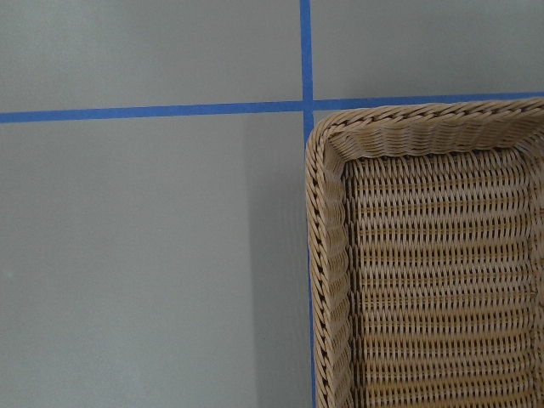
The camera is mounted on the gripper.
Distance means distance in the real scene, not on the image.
**The spot at pixel column 450, row 129 from the spot at pixel column 235, row 95, distance?**
Roughly 19.9 centimeters in a straight line.

**The spot at pixel column 422, row 50 from the spot at pixel column 123, row 33, distance?**
Roughly 29.4 centimeters in a straight line.

**The spot at pixel column 495, row 91 from the spot at pixel column 171, row 123, distance?**
Roughly 31.6 centimeters in a straight line.

**what depth is the spot at pixel column 450, row 129 at**
I'd say 32.4 centimeters.

